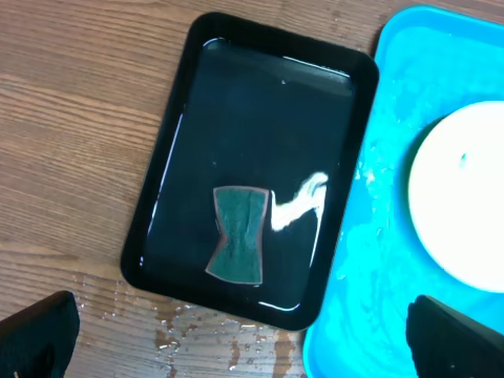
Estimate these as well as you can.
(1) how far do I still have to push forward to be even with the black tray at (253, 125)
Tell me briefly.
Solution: The black tray: 27.5 centimeters.
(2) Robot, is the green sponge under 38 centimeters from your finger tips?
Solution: Yes
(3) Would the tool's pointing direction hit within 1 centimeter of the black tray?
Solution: No
